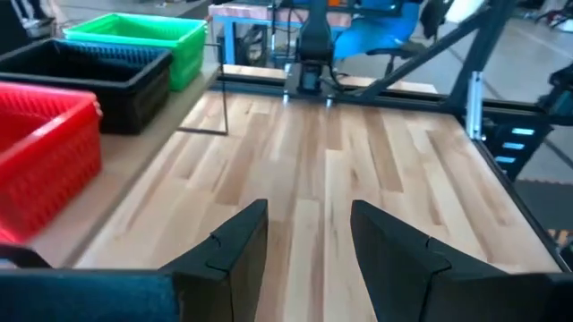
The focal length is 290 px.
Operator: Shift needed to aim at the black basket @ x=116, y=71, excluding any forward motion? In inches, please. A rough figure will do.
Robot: 9 left, 2 up
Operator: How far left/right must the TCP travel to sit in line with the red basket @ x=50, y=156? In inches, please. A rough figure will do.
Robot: 7 left
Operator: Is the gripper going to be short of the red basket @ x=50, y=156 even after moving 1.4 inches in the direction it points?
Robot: yep
